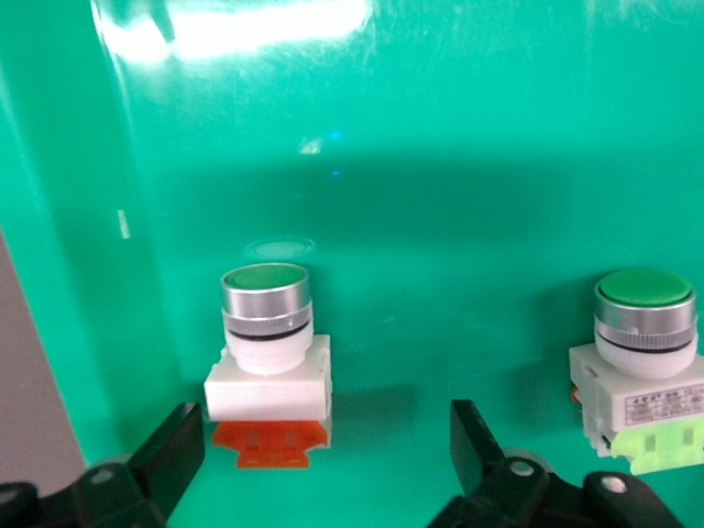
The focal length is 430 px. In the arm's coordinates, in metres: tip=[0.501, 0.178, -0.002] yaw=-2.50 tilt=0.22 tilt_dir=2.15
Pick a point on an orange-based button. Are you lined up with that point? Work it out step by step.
Orange-based button: at (266, 352)
Where the gripper would land: (329, 421)
Offset right in the picture ~ -0.016 m
Offset up in the picture ~ 0.046 m
Picture right, in the arm's axes = (cos(yaw), sin(yaw)) = (cos(-2.50), sin(-2.50)) = (-0.801, -0.598)
Picture up, in the arm's axes = (-sin(yaw), cos(yaw)) = (0.598, -0.801)
Move = offset right * picture right + offset up * picture up = -0.016 * (-0.801, -0.598) + 0.046 * (0.598, -0.801) = (0.040, -0.027) m
Target = tip + move = (0.501, 0.178) + (0.040, -0.027) = (0.541, 0.151) m
Length of the move = sqrt(0.040**2 + (-0.027)**2) = 0.048 m
Lined up (within 0.02 m)? 0.048 >= 0.02, so no
